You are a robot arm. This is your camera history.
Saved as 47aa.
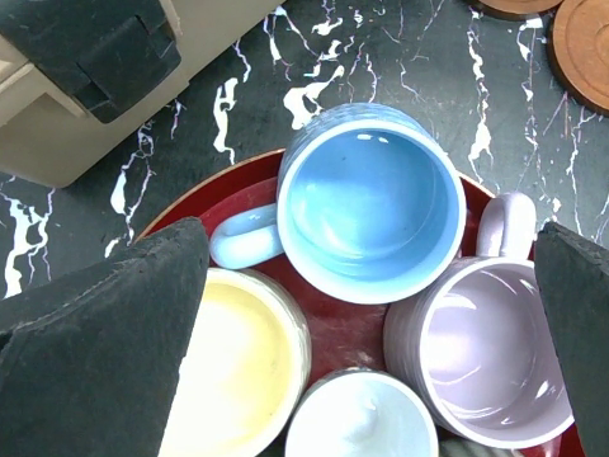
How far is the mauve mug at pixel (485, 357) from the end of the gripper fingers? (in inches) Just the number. 8.4
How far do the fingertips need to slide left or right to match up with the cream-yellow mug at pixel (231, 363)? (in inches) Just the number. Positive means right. -2.7
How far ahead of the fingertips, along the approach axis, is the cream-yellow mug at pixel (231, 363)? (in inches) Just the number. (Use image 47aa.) 0.5
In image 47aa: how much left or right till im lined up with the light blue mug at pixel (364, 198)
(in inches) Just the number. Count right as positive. -0.2
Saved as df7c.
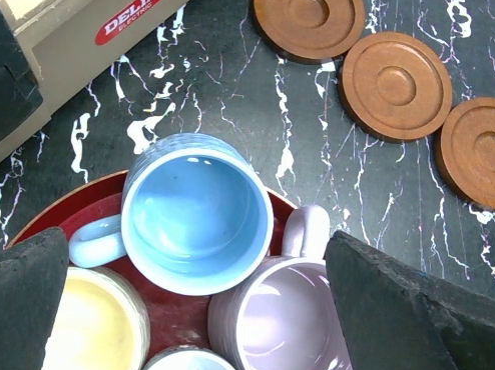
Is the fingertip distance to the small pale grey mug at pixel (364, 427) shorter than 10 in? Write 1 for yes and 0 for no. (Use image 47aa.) 1
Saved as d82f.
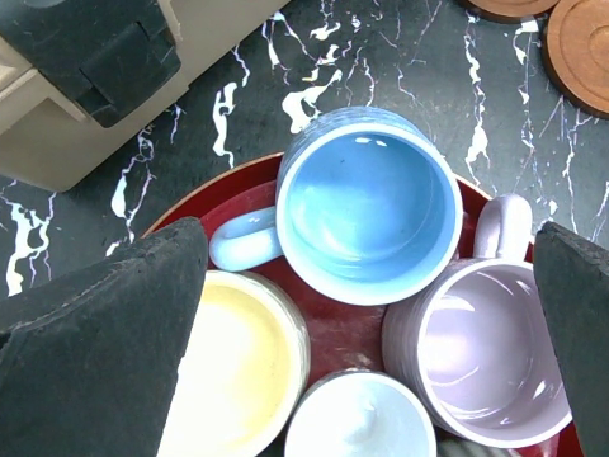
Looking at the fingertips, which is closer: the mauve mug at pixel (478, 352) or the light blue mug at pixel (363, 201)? light blue mug
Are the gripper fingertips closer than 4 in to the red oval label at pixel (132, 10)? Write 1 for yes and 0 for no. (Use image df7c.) 0
